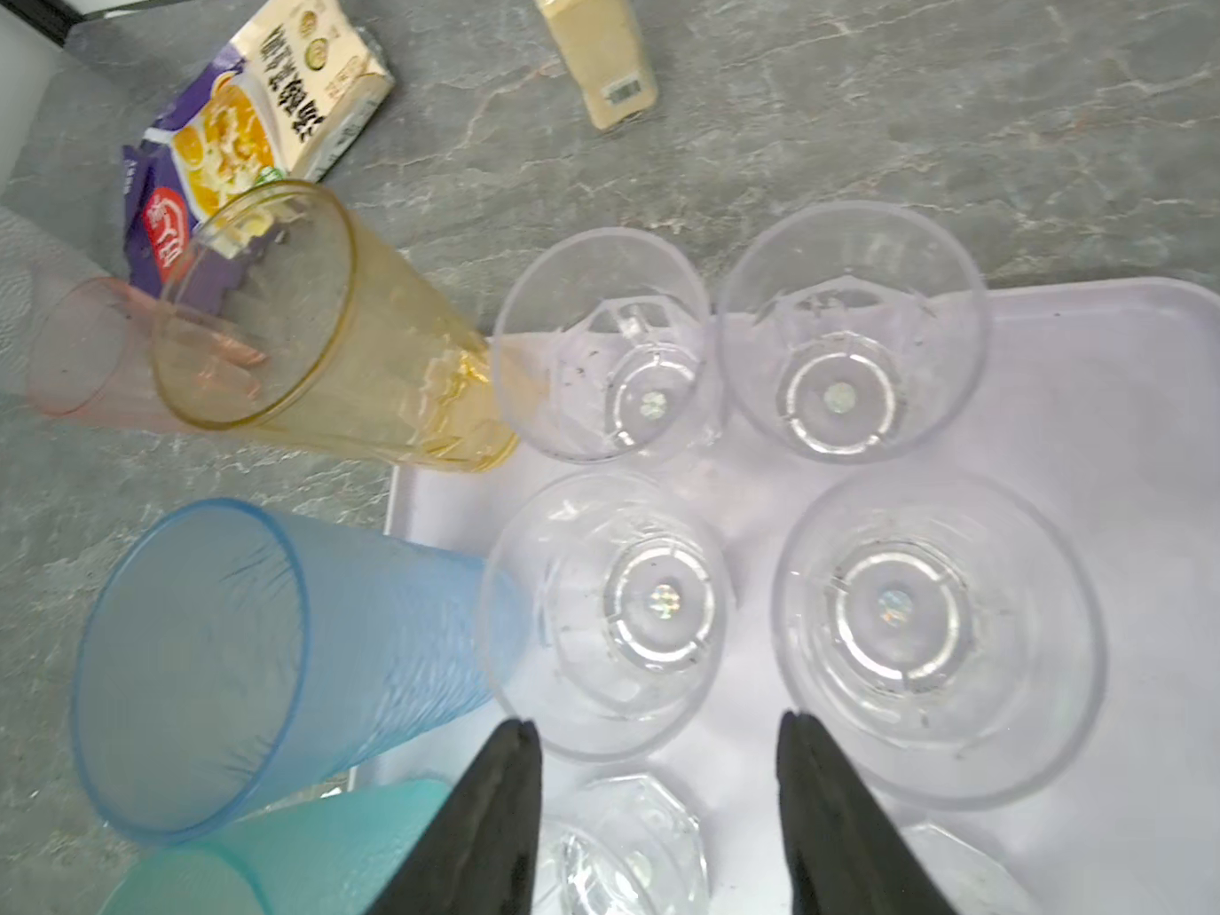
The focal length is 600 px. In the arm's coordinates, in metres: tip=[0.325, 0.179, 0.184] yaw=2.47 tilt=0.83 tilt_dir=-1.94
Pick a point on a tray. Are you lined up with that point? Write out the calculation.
Tray: at (1208, 824)
Where the gripper would land, going straight down: (772, 659)
Error right in the image ≈ 0.143 m
Error up in the image ≈ -0.046 m
Image right, in the arm's axes = (cos(yaw), sin(yaw)) = (cos(2.47), sin(2.47)) = (-0.783, 0.622)
Image up, in the arm's axes = (-sin(yaw), cos(yaw)) = (-0.622, -0.783)
Move = error right × image right + error up × image up = 0.143 × (-0.783, 0.622) + (-0.046) × (-0.622, -0.783) = (-0.083, 0.125) m
New position = tip + move = (0.325, 0.179) + (-0.083, 0.125) = (0.242, 0.304) m
Length of the move = √((-0.083)² + 0.125²) = 0.150 m
Lined up (within 0.02 m)? 0.150 ≥ 0.02, so no
